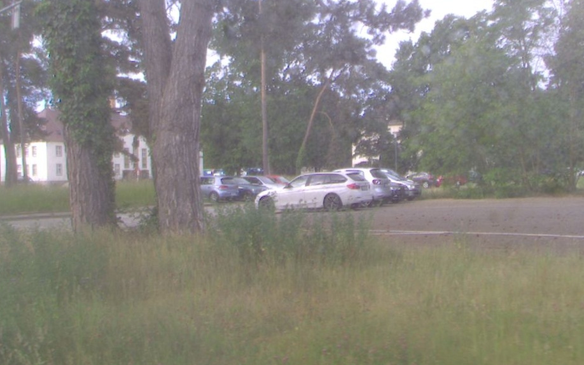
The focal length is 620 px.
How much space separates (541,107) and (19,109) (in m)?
59.7

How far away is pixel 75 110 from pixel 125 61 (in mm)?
31655

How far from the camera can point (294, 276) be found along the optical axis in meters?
6.43

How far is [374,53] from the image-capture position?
15377mm

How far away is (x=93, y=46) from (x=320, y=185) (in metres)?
13.7

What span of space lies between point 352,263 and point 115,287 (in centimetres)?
269

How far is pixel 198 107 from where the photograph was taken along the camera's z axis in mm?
10257

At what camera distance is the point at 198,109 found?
1025 cm

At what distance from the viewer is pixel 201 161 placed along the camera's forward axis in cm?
1030

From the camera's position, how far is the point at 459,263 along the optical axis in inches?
275

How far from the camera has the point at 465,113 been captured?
93.6 feet

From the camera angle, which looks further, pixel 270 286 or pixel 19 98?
pixel 19 98

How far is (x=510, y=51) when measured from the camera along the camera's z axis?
26.7 metres

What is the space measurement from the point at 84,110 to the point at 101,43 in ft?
3.68

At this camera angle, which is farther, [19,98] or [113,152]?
[19,98]

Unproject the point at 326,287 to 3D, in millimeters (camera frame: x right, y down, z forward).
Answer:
(335, 971, 5986)

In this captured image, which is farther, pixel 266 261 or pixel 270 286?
pixel 266 261

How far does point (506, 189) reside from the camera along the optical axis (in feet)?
87.4

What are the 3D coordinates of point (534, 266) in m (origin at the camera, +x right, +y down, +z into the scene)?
(2.40, 0.81, 6.16)

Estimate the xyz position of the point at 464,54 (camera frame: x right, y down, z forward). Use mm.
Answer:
(7168, -5133, 25933)

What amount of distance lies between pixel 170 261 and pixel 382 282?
247cm

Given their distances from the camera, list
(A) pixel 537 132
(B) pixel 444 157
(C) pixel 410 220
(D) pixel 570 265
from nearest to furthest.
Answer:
(D) pixel 570 265 → (C) pixel 410 220 → (A) pixel 537 132 → (B) pixel 444 157

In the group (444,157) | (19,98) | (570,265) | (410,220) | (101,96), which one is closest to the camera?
(570,265)
